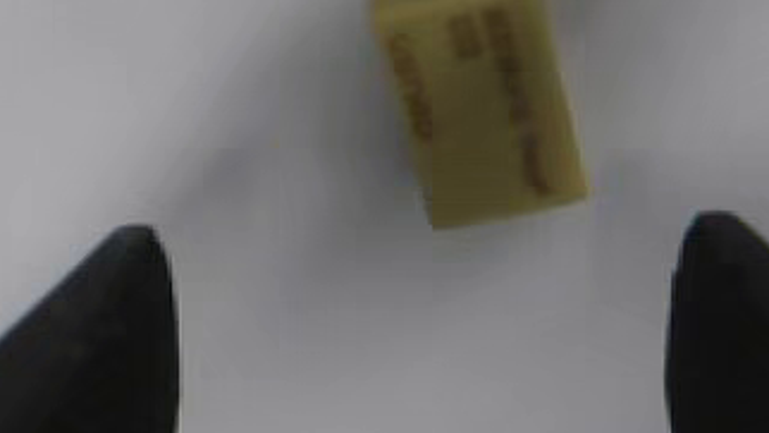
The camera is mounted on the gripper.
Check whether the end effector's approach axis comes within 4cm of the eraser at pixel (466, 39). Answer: Yes.
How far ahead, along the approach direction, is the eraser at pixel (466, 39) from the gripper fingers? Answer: 2.6cm.
